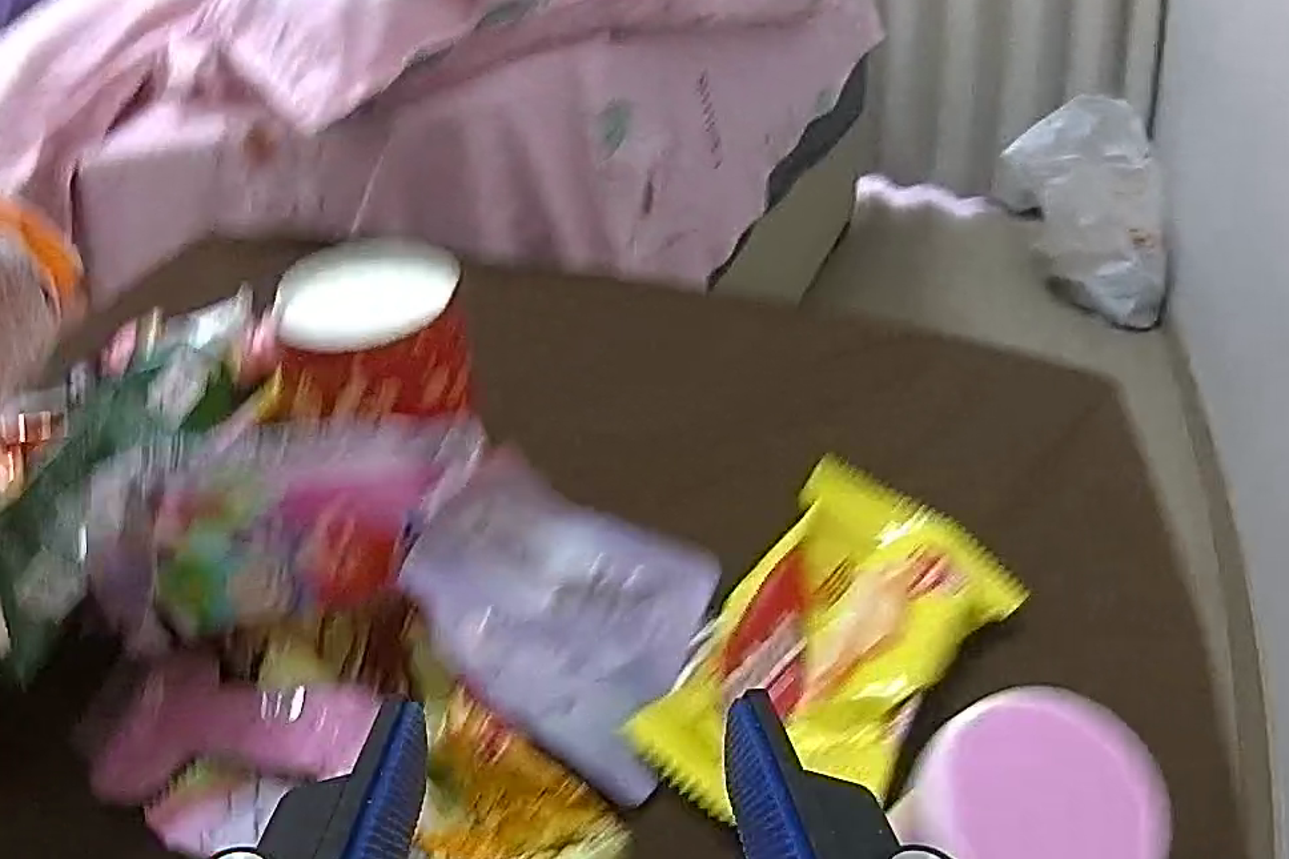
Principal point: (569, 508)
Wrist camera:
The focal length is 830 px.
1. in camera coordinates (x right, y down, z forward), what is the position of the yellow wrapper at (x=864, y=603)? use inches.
(3.3, 1.1, 9.0)
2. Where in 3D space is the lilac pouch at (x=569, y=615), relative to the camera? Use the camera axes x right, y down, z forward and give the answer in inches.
(-0.1, 1.1, 8.8)
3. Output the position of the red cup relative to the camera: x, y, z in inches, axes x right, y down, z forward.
(-2.0, -1.8, 7.9)
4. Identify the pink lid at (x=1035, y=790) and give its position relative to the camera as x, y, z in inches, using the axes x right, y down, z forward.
(3.2, 1.9, 4.8)
